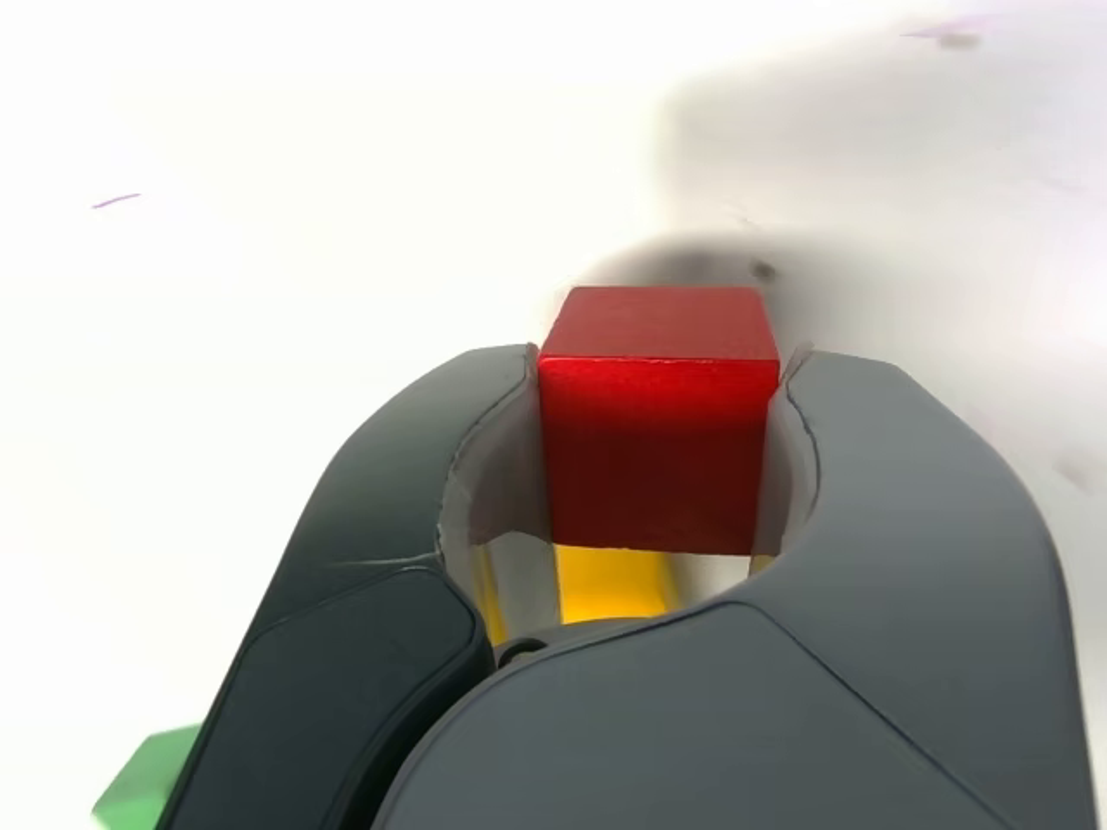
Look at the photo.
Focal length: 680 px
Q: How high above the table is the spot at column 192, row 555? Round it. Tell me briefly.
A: It's 0 cm up.
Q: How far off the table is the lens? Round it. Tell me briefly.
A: The camera is at 22 cm.
